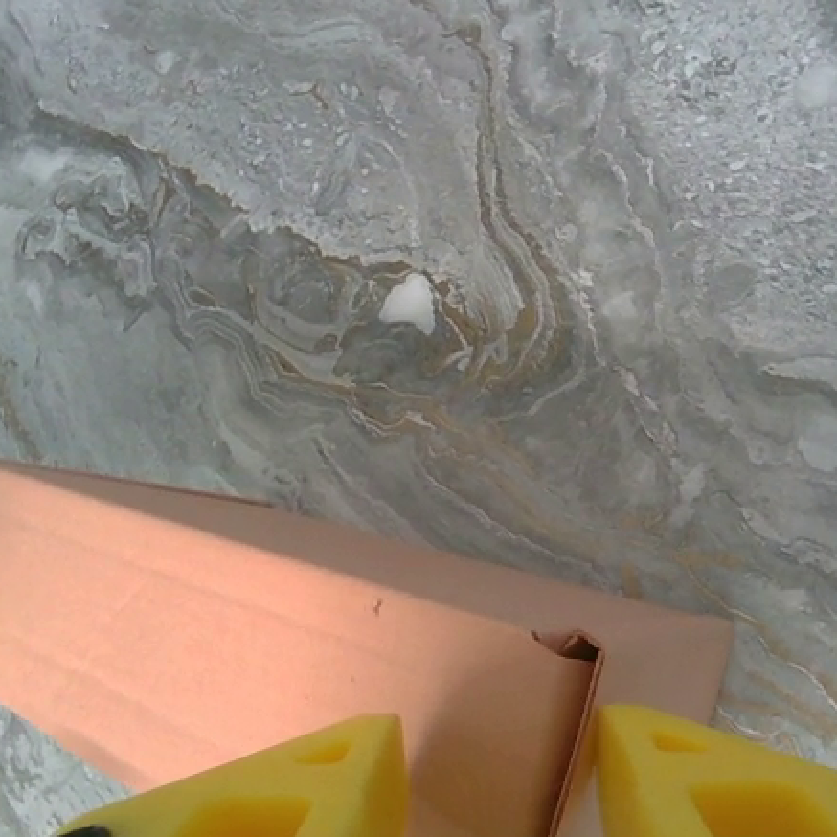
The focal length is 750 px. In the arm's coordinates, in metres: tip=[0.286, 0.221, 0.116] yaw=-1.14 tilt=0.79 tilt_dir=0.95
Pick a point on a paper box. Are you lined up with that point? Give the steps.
Paper box: at (171, 631)
Spot straight below the gripper: (499, 743)
Offset right in the image ≈ -0.058 m
Offset up in the image ≈ 0.015 m
Image right, in the arm's axes = (cos(yaw), sin(yaw)) = (cos(-1.14), sin(-1.14)) = (0.418, -0.909)
Image up, in the arm's axes = (-sin(yaw), cos(yaw)) = (0.909, 0.418)
Move = offset right × image right + offset up × image up = -0.058 × (0.418, -0.909) + 0.015 × (0.909, 0.418) = (-0.011, 0.059) m
Goal = tip + move = (0.286, 0.221) + (-0.011, 0.059) = (0.275, 0.280) m
Distance to move = √((-0.011)² + 0.059²) = 0.060 m
Lined up (within 0.02 m)? 0.060 ≥ 0.02, so no
